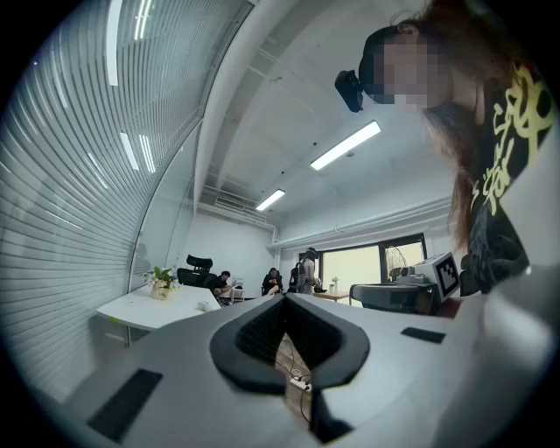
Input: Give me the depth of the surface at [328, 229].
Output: 2.623 metres
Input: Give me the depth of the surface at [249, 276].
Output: 3.915 metres
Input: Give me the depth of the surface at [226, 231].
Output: 3.856 metres
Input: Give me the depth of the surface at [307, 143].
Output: 2.175 metres
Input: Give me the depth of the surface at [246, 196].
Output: 3.996 metres
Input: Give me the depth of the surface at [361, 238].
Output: 2.481 metres
